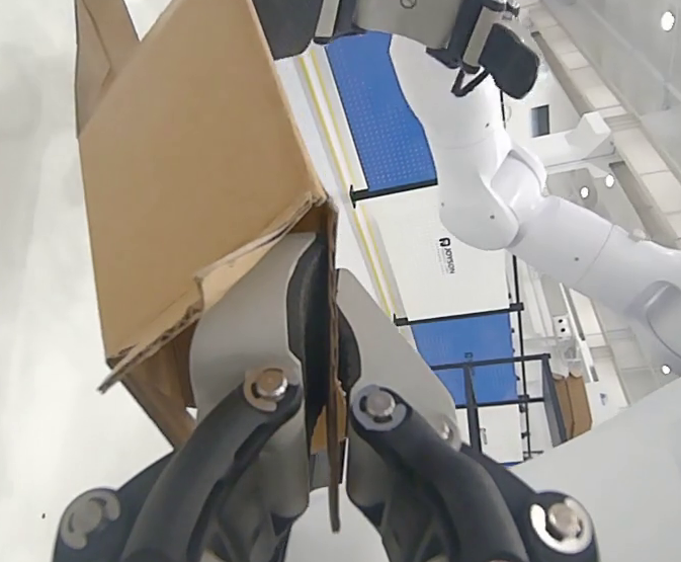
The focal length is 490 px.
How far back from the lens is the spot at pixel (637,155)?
5.37 meters

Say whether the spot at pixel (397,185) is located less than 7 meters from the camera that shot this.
Yes

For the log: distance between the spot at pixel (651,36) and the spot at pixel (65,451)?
6.66 meters

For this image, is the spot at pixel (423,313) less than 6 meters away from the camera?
Yes

